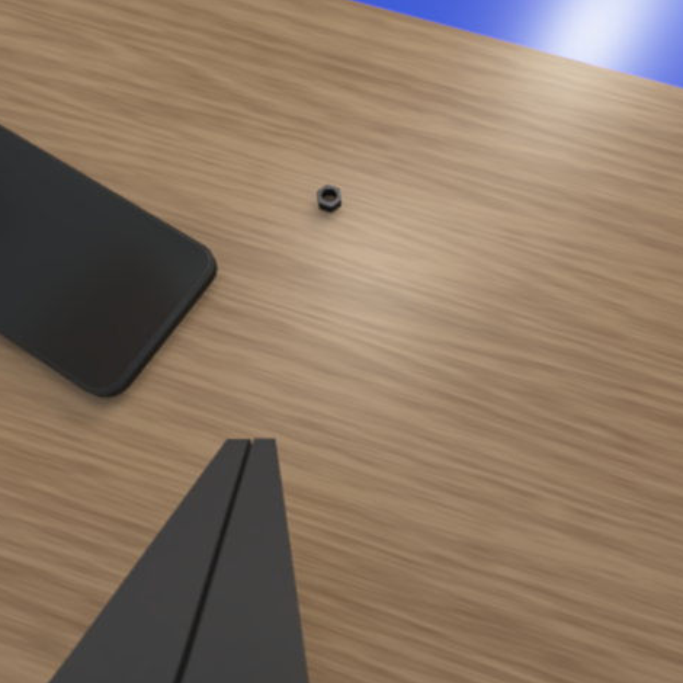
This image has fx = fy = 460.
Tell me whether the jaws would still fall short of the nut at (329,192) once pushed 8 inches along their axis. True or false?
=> false
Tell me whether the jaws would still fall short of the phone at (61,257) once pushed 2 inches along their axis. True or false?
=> true
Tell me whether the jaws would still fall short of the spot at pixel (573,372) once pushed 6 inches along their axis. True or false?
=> false
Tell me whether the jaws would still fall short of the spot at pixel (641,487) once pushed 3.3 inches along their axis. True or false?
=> false
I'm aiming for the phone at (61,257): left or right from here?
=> It's left for the phone at (61,257).
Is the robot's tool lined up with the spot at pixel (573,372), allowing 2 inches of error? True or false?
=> false
